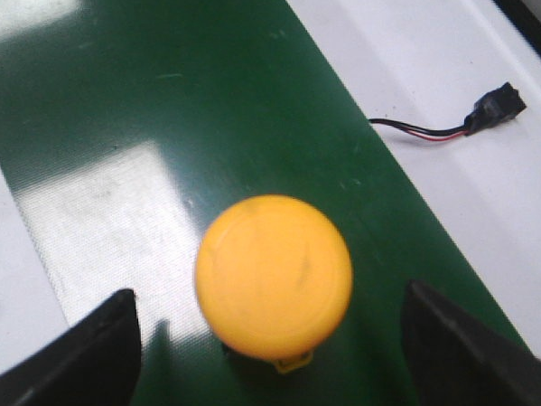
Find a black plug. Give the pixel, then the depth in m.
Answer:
(497, 103), 0.282 m

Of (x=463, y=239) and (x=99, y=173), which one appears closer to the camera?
(x=99, y=173)

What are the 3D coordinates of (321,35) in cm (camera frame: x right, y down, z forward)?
(3.4, -11.2, 29.8)

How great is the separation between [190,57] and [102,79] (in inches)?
1.58

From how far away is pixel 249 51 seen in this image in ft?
0.686

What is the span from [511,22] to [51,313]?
0.350 m

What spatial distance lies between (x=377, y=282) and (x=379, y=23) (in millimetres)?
201

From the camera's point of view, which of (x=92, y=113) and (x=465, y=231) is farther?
(x=465, y=231)

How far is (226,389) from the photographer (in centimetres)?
16.5

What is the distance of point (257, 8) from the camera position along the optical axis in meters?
0.217

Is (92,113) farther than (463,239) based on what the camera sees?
No

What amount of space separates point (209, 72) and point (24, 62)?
81 millimetres

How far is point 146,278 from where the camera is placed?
174mm

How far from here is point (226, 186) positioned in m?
0.189

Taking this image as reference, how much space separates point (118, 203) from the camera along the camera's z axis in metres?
0.182

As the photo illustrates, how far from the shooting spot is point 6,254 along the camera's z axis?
0.787 ft

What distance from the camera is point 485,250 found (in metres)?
0.264

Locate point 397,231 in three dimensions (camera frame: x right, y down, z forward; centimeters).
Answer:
(5.4, 1.2, 18.9)
